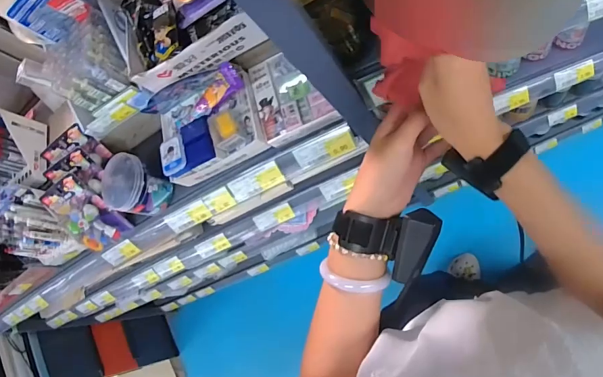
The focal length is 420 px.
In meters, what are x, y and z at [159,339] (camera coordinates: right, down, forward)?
(-0.666, 0.655, 1.710)

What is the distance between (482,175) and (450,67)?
3.94 inches

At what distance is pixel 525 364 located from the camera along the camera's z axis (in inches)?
8.83

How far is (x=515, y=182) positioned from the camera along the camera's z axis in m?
0.32

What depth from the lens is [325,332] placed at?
0.39m

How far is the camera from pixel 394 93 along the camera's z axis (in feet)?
1.27

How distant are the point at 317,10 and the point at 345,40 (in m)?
0.08

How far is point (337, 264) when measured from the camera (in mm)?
390

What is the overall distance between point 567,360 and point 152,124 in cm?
62.8

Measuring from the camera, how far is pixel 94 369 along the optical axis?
1269 mm

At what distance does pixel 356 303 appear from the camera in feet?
1.28

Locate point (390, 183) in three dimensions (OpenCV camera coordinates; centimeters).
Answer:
(8.1, -0.4, 37.1)

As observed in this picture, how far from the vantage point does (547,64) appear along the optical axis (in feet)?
1.92

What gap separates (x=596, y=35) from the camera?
55.3 cm

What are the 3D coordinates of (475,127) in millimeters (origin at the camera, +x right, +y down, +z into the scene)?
(144, -52, 321)
